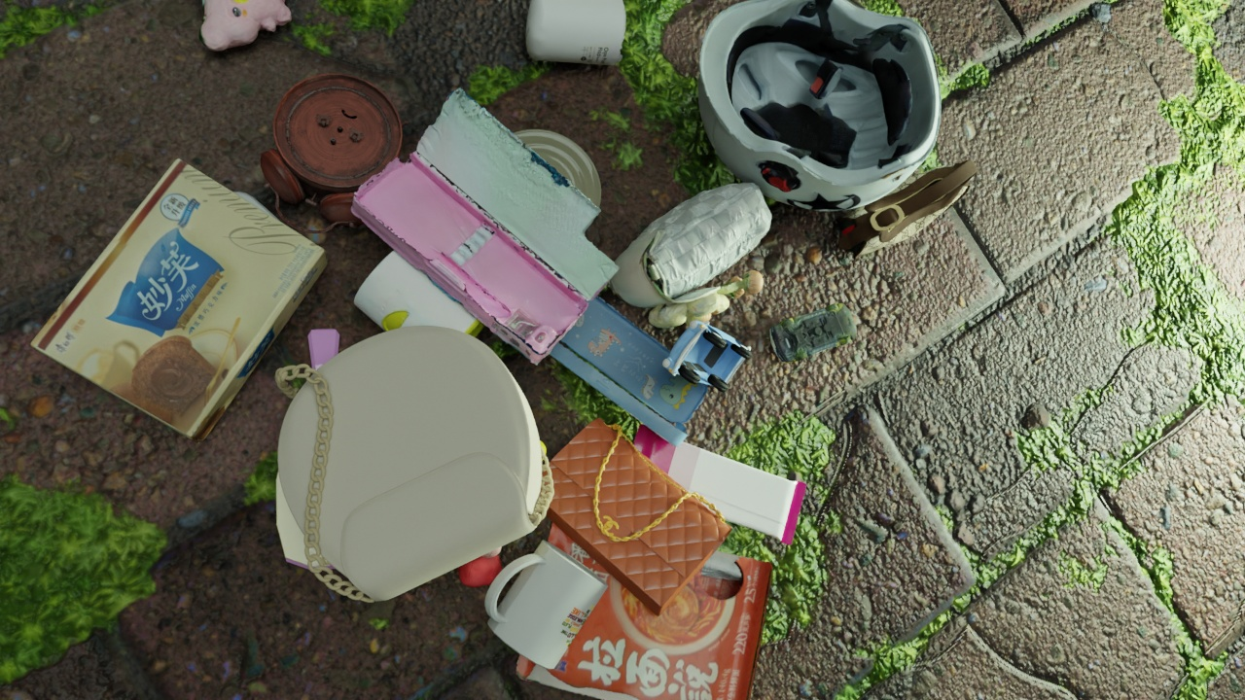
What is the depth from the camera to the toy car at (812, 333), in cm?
99.3
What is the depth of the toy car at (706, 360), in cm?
90.1
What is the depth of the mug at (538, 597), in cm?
81.8
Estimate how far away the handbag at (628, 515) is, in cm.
86.0
